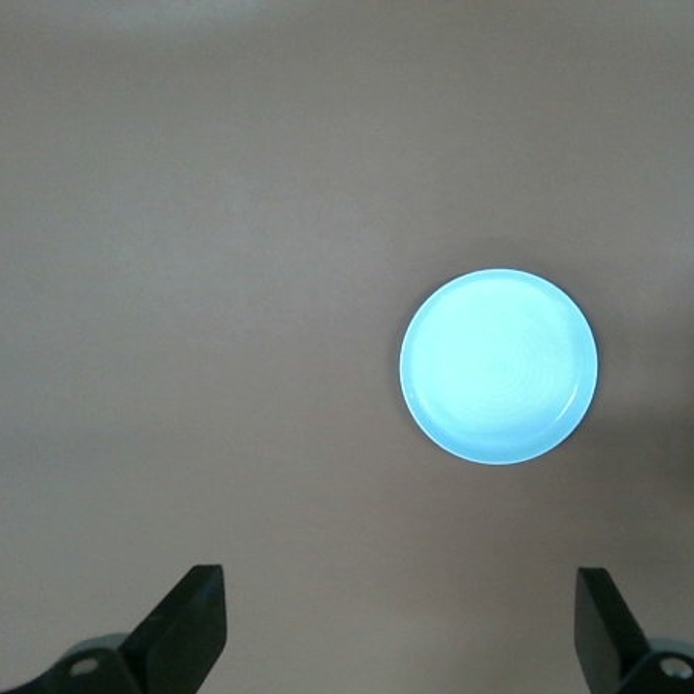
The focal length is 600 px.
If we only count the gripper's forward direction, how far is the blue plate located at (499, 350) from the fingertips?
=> About 41.5 cm.
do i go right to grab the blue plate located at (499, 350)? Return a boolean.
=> True
